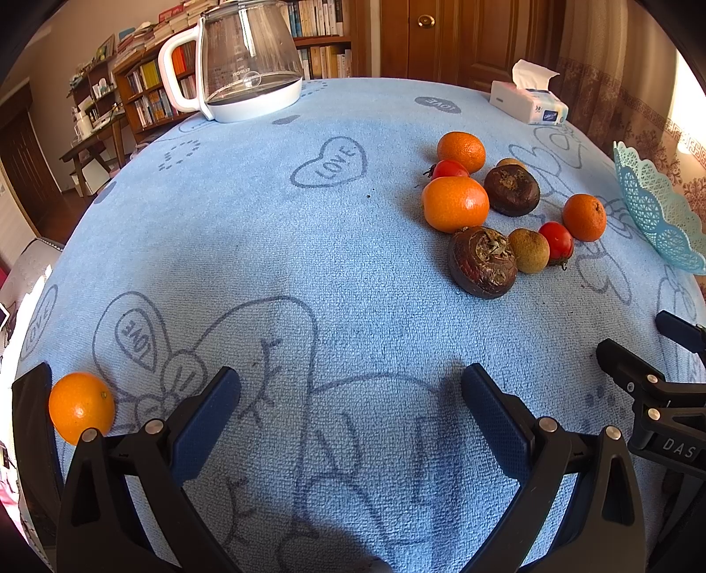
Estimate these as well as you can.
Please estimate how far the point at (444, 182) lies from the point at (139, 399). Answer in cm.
19.8 centimetres.
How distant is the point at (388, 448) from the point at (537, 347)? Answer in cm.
8.8 centimetres.
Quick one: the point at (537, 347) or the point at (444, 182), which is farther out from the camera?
The point at (444, 182).
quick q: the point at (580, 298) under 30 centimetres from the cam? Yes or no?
Yes.
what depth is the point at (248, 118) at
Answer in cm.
29.2 centimetres.
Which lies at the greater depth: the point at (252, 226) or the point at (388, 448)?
The point at (252, 226).
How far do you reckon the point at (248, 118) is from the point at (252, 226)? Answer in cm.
24.2 centimetres.
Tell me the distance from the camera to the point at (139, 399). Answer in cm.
9.5 centimetres.
